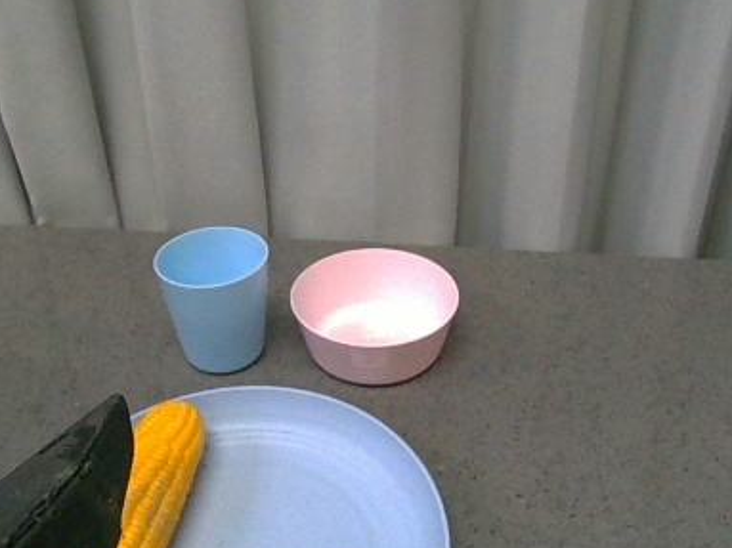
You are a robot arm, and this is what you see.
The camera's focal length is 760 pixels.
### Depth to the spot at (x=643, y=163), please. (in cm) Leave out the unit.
65.8

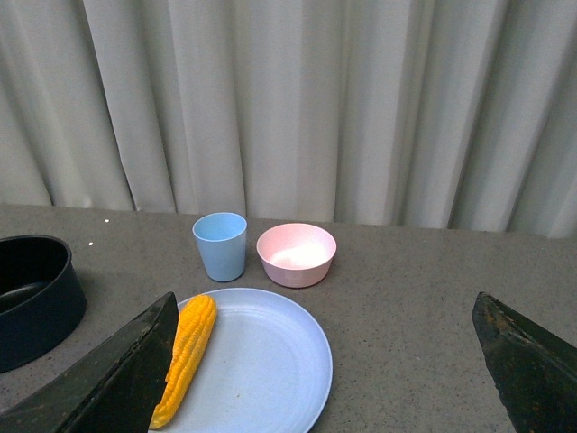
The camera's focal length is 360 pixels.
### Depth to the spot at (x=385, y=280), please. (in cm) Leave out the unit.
53.9

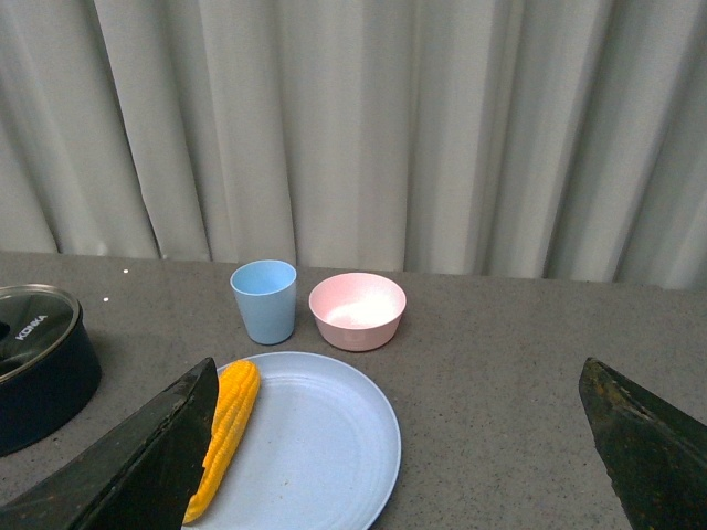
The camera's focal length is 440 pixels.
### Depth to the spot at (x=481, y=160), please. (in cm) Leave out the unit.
59.4

